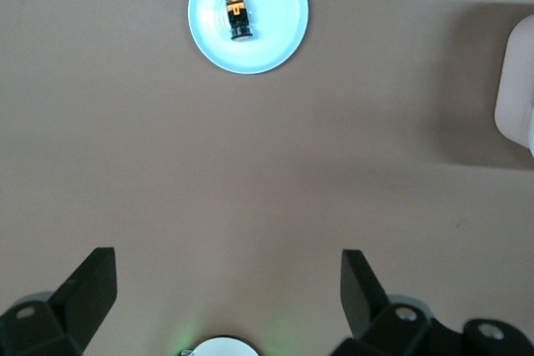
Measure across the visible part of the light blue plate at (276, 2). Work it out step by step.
True size ≈ 18.5 cm
Edge pixels: (188, 11), (308, 11)
Size in the image = 308 - 188 = 120 px
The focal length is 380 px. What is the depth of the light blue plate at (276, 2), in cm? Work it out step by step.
Distance from the camera = focal length × true size / size in the image = 380 × 18.5 / 120 = 58.6 cm
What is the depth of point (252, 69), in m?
0.606
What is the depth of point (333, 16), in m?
0.598
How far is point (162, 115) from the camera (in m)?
0.643
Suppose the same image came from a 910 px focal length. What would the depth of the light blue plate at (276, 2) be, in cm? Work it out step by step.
Distance from the camera = focal length × true size / size in the image = 910 × 18.5 / 120 = 140.3 cm
